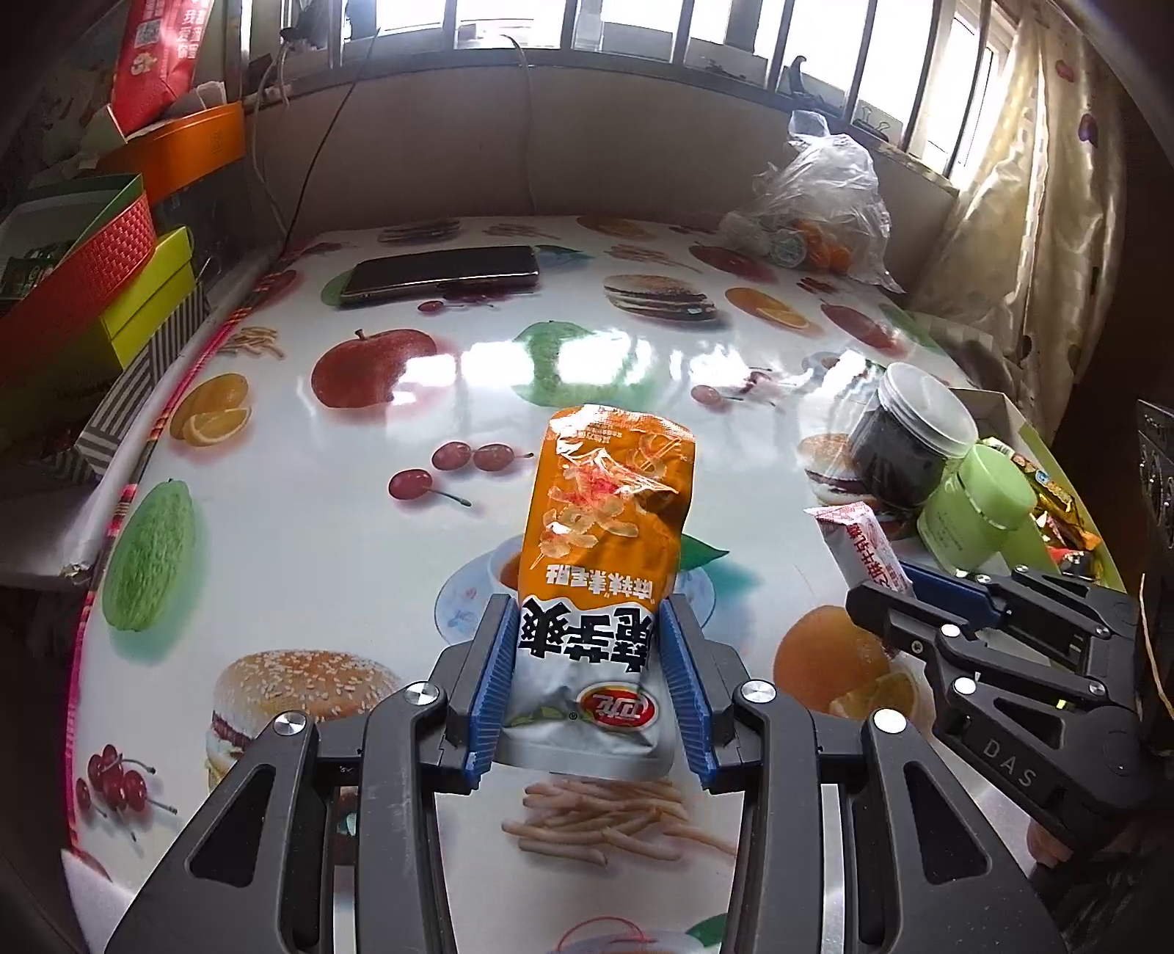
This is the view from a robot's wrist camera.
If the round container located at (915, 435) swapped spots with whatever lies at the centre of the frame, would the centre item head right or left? right
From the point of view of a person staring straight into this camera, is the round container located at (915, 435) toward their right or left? left
